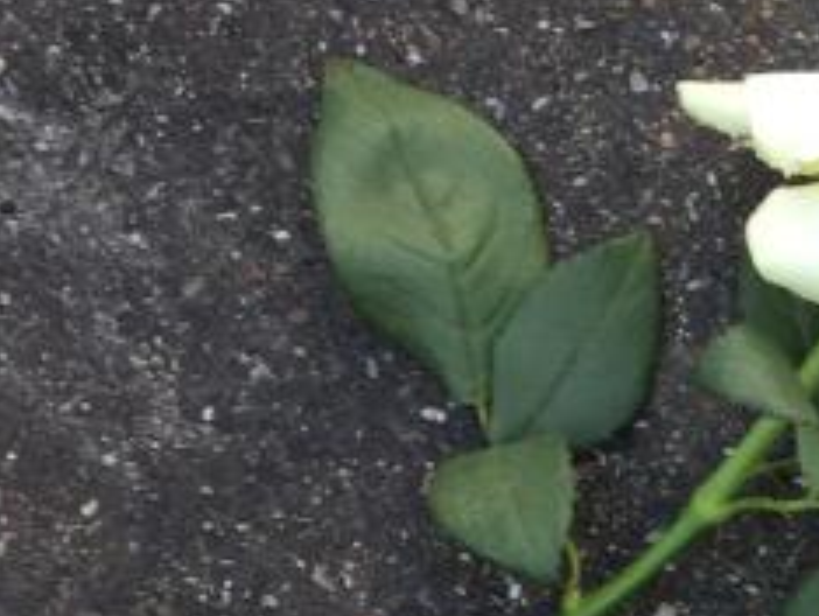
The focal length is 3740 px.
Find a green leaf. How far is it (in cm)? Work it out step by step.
Position in the image: (425, 218)
Edges: (351, 61), (484, 390)
Span in the image = √((484 − 351)² + (390 − 61)²) = 355 px
True span ≈ 7.3 cm
Distance from the camera = focal length × true span / span in the image = 3740 × 7.3 / 355 = 76.9 cm
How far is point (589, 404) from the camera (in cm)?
76.8
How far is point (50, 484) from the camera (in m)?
0.80
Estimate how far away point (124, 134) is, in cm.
80.1
